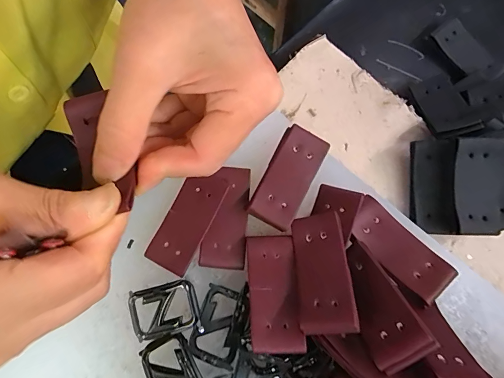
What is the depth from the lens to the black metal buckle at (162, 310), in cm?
20.4
